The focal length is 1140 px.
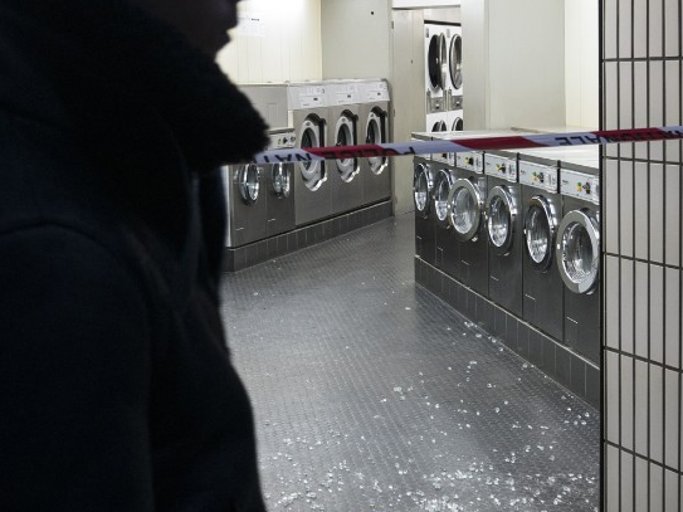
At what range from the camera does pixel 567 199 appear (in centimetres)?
437

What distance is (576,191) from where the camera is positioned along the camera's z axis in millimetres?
4283

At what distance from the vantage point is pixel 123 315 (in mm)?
603

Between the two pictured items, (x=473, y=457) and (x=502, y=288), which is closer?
(x=473, y=457)

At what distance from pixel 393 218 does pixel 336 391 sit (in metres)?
5.12

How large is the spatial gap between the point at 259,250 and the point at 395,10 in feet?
9.72

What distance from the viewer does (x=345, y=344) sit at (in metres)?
5.21

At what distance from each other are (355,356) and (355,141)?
362 cm

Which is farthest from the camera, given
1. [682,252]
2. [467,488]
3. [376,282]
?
[376,282]

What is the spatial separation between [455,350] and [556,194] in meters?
0.95

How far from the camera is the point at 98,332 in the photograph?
590 millimetres

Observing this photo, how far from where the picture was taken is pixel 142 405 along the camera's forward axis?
63cm

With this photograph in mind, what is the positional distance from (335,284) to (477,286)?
1312mm

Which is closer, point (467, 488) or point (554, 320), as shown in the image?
point (467, 488)

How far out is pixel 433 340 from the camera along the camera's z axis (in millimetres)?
5246

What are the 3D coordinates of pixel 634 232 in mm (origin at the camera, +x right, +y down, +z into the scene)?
(573, -47, 2257)

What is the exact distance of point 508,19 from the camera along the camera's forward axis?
24.1 feet

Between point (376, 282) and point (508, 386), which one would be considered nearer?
point (508, 386)

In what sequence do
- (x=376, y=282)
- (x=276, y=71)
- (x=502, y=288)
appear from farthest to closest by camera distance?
(x=276, y=71) > (x=376, y=282) > (x=502, y=288)

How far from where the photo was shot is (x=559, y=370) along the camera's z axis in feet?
14.9

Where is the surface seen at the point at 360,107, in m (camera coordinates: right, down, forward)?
(0.14, -1.09, 8.33)

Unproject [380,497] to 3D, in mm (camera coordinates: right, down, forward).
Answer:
(111, 694, 3327)

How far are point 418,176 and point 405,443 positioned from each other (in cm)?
279
